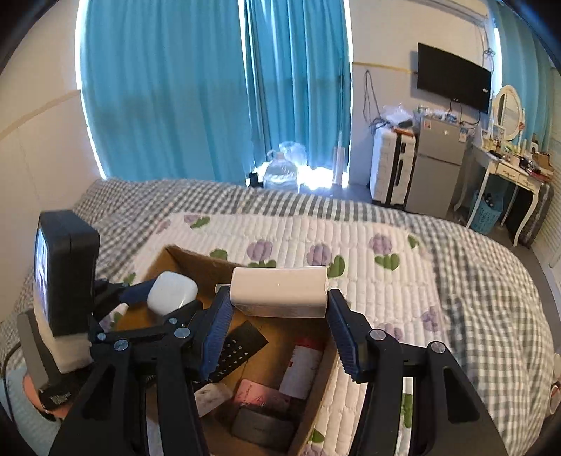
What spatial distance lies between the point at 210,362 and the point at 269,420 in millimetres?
171

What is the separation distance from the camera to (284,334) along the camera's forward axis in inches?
10.38

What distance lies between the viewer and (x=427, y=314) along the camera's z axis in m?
0.238

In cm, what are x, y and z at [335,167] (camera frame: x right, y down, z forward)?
(53.5, -66.2, 196.5)

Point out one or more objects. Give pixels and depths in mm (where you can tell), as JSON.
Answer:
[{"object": "small fridge", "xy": [434, 168], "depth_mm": 1242}, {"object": "dark case", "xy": [261, 428]}, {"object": "white rectangular block", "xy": [278, 291], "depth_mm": 107}, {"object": "pink card", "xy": [259, 394], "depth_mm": 209}, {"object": "box", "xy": [182, 259], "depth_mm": 247}, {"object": "dressing table", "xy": [508, 168]}]

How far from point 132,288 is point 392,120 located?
5.475 ft

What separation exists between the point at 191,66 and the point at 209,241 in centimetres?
132.7

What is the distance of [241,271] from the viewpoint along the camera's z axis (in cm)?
11.6

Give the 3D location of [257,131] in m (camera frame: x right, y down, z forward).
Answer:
(-0.222, -1.023, 1.946)

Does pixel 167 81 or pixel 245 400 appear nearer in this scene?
pixel 245 400

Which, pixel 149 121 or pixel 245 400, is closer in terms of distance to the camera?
pixel 245 400

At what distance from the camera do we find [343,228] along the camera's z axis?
0.376 m

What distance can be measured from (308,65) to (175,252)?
199.2 cm

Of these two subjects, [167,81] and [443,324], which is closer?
[443,324]

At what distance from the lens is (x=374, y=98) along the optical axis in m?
1.407

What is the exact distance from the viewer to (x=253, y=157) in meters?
2.051

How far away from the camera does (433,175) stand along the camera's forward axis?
1276 millimetres

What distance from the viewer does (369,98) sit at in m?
1.428
